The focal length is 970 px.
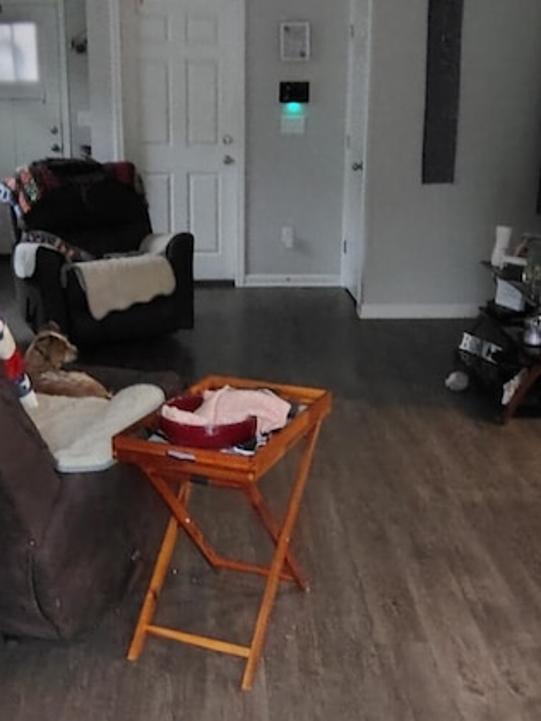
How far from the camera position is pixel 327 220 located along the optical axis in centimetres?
694

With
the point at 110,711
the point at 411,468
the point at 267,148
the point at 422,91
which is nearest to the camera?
the point at 110,711

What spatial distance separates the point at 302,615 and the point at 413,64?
12.7ft

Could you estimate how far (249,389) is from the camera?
2652 millimetres

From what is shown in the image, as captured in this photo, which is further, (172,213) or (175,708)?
(172,213)

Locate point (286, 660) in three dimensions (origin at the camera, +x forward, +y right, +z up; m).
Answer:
(2.55, 0.04, -0.79)

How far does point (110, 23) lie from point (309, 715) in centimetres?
539

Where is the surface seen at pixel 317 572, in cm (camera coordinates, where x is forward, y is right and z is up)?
(300, 14, -65)

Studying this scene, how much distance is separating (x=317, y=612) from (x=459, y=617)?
402 millimetres

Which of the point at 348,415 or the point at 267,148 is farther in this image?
the point at 267,148

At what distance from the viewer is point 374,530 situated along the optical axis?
10.8ft

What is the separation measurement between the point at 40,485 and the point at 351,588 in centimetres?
111

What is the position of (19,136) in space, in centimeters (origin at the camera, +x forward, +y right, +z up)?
(762, -198, 177)

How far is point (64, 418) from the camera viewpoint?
279 cm

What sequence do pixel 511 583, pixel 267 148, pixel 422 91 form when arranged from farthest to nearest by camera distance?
pixel 267 148 > pixel 422 91 > pixel 511 583

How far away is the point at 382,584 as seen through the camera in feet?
9.68

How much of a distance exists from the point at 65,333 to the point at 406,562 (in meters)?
2.71

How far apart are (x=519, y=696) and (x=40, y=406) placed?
5.06 feet

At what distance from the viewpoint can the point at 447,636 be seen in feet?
8.82

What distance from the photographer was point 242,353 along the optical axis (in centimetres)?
531

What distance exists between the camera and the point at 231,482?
88.9 inches

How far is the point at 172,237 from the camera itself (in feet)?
18.4

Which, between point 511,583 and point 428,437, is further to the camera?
point 428,437
